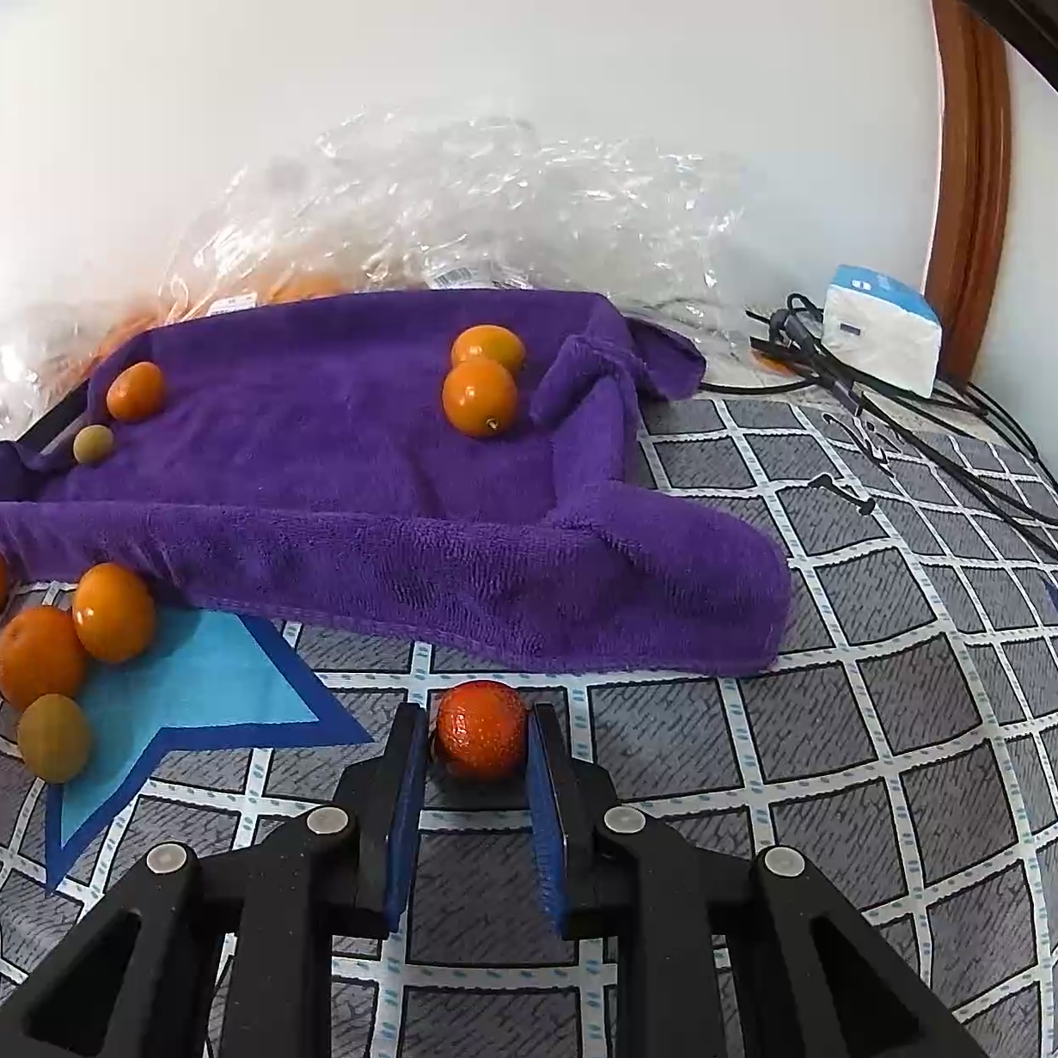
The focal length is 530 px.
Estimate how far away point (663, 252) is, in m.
0.301
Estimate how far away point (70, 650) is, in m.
0.139
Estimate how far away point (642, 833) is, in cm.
7.1
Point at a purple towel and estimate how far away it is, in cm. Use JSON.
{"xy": [300, 479], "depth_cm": 20.4}
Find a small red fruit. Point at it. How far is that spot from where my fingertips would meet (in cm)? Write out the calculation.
Where the fingertips would meet: pixel (479, 731), depth ≈ 12.9 cm
Small red fruit: pixel (481, 719), depth ≈ 10.8 cm
Ahead = object depth - fingertip depth = 10.8 - 12.9 = -2.1 cm
Right of the fingertips ≈ 0.0 cm
Down from the fingertips ≈ -0.8 cm
Total distance = √(ahead² + right² + down²) = √((-2.1)² + 0.0² + (-0.8)²) = 2.2 cm
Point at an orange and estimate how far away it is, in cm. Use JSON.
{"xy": [113, 607], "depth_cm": 14.1}
